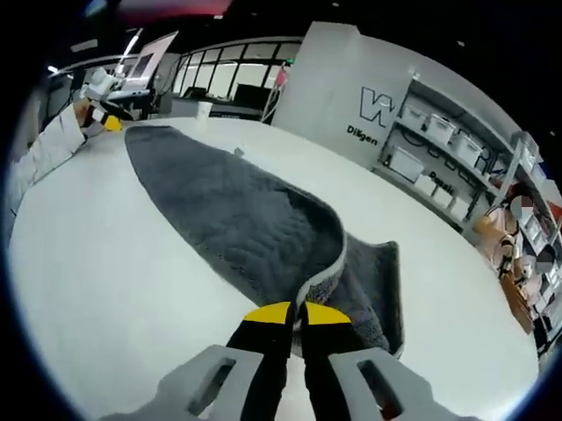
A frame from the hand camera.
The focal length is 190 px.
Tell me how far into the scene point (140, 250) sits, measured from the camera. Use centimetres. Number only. 13.0
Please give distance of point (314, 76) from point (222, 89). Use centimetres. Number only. 279.4
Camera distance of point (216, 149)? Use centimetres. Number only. 33.5
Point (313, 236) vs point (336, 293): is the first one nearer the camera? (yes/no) No.
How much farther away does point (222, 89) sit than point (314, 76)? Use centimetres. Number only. 148.9
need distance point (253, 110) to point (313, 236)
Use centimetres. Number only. 278.2
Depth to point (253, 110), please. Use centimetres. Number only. 238.9
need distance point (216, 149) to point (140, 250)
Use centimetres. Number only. 26.6
